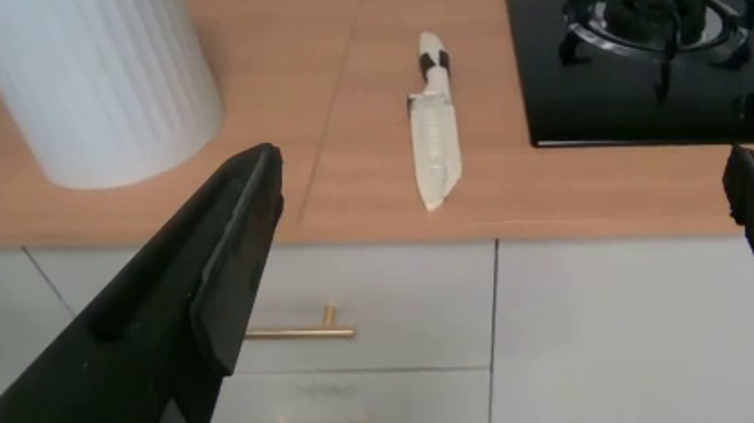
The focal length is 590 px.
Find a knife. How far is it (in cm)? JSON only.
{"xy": [431, 143], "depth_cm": 50.4}
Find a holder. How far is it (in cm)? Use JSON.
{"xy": [69, 44], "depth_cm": 39.9}
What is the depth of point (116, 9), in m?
0.416
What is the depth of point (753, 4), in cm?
71.4
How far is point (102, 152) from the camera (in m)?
0.453
